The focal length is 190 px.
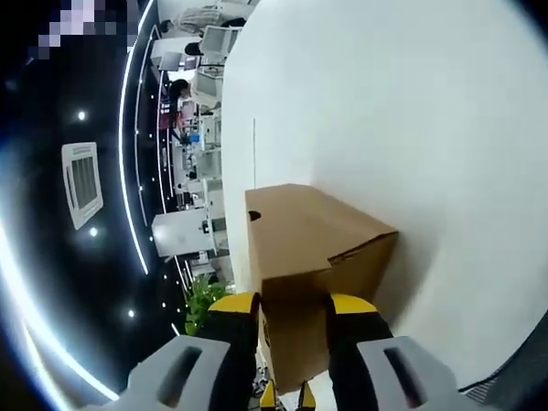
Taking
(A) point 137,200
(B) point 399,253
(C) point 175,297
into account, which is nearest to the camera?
(B) point 399,253

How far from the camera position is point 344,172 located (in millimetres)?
199

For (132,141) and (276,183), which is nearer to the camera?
(276,183)

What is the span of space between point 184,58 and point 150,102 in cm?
363.9

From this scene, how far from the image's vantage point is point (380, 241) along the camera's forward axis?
125mm

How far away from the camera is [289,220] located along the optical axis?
154 mm

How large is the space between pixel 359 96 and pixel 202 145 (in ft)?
10.624

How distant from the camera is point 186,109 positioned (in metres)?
2.760

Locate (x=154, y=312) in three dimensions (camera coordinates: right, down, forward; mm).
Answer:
(-2920, 2523, 3421)

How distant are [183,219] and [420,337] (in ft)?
19.240

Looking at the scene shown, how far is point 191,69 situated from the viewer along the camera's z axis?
8.333 feet

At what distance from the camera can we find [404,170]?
0.130m

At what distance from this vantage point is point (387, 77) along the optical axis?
120 mm

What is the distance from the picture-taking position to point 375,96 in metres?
0.139

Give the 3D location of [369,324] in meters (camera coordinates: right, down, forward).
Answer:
(0.043, 0.056, 0.069)

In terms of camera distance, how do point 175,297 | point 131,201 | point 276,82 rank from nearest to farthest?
point 276,82 → point 131,201 → point 175,297

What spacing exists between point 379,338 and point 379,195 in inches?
5.16

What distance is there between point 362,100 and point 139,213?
217.02 inches

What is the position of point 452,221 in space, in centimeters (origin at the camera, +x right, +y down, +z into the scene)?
(12.7, 1.1, 9.3)

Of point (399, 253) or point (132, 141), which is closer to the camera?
point (399, 253)

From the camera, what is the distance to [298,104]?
0.260 meters

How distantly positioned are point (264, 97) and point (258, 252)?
1.221 feet

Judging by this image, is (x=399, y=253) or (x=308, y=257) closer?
(x=308, y=257)
